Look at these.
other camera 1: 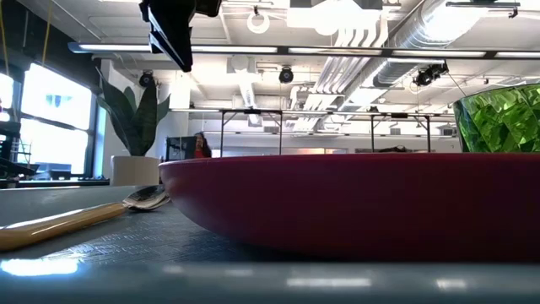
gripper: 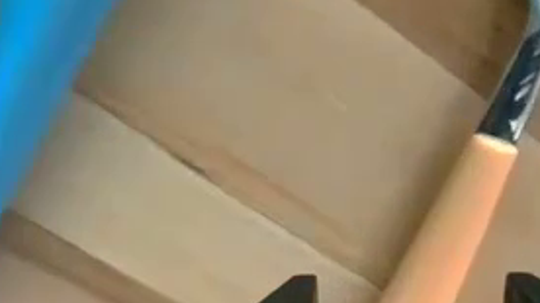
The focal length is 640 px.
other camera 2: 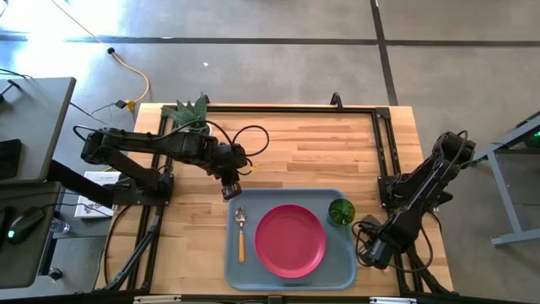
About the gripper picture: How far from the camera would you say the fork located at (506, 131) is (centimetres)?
13.0 centimetres.
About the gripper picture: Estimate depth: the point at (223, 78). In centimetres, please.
14.0 centimetres.
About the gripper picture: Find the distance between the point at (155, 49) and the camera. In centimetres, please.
13.9 centimetres.
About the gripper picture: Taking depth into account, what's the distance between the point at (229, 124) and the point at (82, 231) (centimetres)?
4.8 centimetres.
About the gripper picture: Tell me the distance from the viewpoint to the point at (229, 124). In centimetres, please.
14.4 centimetres.
